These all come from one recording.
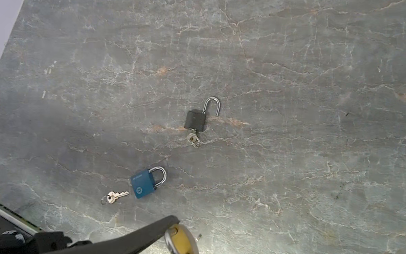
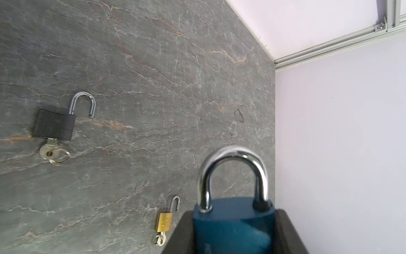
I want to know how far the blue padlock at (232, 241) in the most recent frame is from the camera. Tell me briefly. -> It's 8.2 cm away.
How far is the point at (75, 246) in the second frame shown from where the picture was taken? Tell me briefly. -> 24.7 cm.
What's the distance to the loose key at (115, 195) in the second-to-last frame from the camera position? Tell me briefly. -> 40.1 cm, roughly.
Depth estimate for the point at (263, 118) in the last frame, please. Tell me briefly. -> Roughly 61.6 cm from the viewpoint.
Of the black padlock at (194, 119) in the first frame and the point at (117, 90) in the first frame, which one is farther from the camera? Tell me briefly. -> The point at (117, 90) in the first frame, by depth.
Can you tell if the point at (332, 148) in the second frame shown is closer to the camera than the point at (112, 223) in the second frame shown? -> No
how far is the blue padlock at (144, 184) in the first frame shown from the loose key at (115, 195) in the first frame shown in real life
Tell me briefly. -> Estimated: 6.8 cm.
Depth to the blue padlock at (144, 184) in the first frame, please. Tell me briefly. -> The depth is 37.7 cm.
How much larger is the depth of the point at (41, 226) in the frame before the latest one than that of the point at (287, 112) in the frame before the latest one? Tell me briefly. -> Around 7.5 cm deeper.
